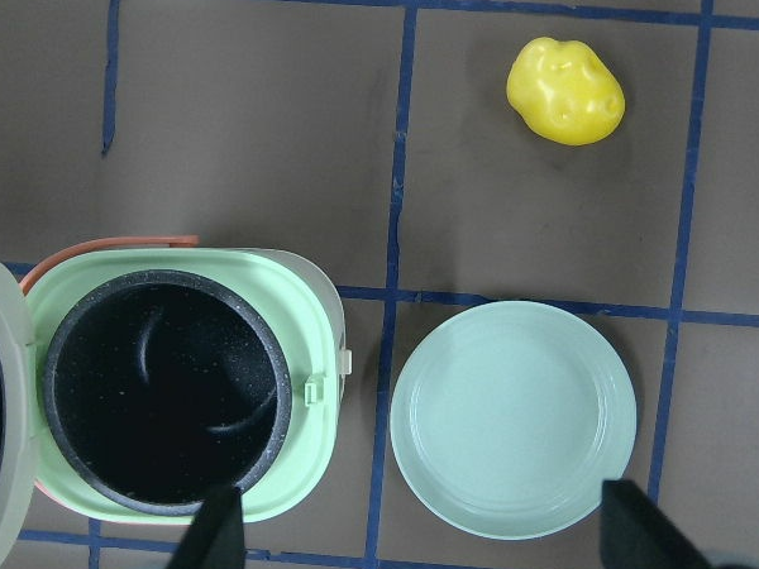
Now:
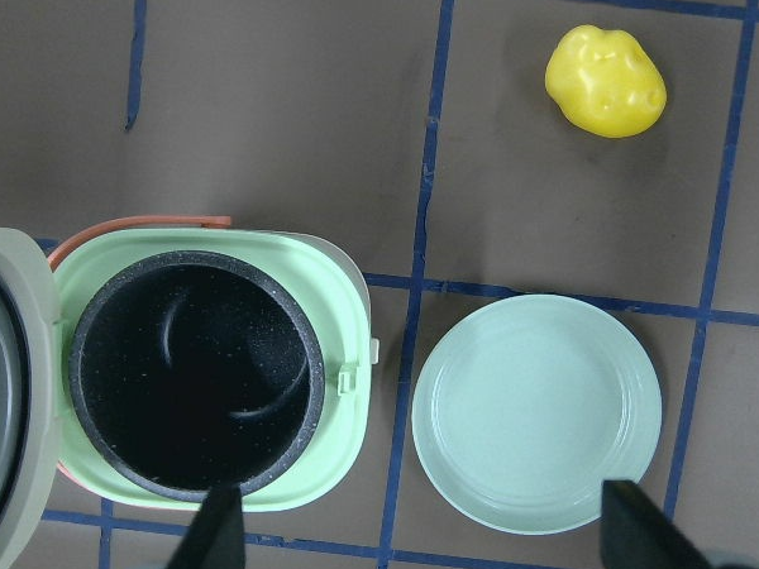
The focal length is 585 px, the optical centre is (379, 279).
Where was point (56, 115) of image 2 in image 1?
[34, 143]
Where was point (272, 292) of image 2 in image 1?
[236, 307]
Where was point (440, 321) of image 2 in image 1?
[416, 331]
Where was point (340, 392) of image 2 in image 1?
[308, 403]
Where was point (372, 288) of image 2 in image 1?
[347, 301]
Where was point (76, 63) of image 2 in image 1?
[52, 92]
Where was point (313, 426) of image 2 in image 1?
[281, 437]
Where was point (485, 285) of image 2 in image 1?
[458, 293]
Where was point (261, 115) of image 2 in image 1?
[233, 136]
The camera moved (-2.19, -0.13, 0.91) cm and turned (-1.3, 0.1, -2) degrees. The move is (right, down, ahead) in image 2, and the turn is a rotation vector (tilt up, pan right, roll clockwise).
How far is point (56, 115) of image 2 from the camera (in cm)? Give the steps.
Match in image 1: (34, 143)
Lens distortion: small
Corrected for the turn = (34, 143) rotated by (1.3, -0.1, 2) degrees = (36, 117)
Shift in x = 36 - 56 = -20 px
Pixels from centre = 36 - 379 = -343 px
Depth = (focal length * move right - pixels from centre * move ahead) / shift = (585 * (-2.19) - (-343) * 0.91) / (-20) = (-1281.15 - (-312.13)) / (-20) = -969.02 / (-20) = 48.5 cm
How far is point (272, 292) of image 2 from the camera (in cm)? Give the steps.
Match in image 1: (236, 307)
Lens distortion: small
Corrected for the turn = (236, 307) rotated by (1.3, -0.1, 2) degrees = (234, 289)
Shift in x = 234 - 272 = -38 px
Pixels from centre = 234 - 379 = -145 px
Depth = (focal length * move right - pixels from centre * move ahead) / shift = (585 * (-2.19) - (-145) * 0.91) / (-38) = (-1281.15 - (-131.95)) / (-38) = -1149.2 / (-38) = 30.2 cm
